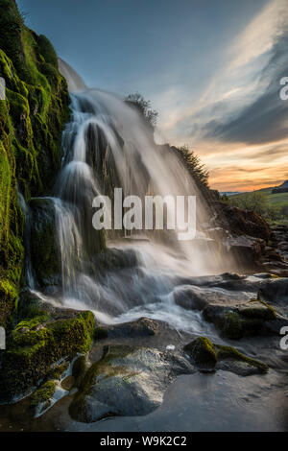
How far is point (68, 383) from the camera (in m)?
3.389
